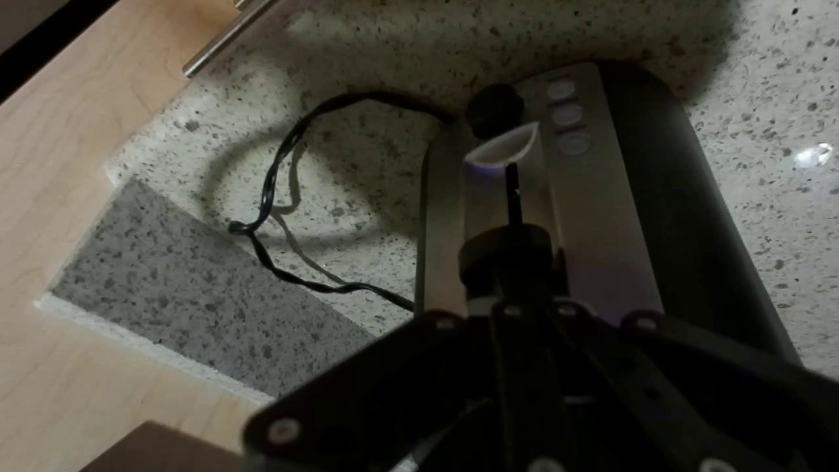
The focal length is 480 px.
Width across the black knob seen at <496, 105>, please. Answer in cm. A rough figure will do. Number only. 3
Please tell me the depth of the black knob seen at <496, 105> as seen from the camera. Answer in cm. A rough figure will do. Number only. 23
